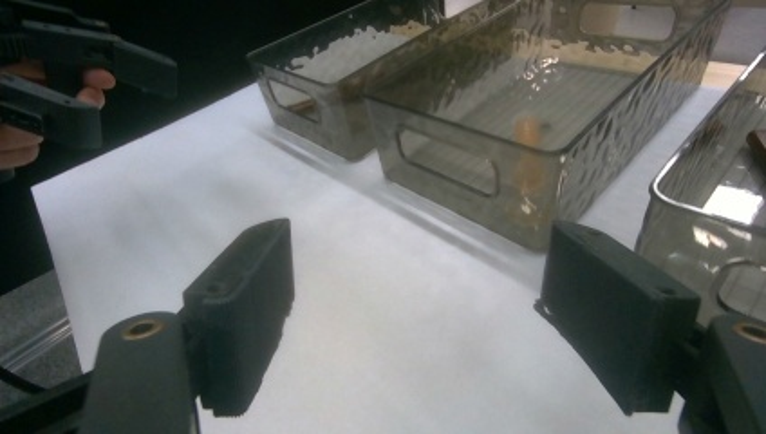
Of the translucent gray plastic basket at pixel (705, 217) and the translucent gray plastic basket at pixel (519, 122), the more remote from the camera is the translucent gray plastic basket at pixel (519, 122).
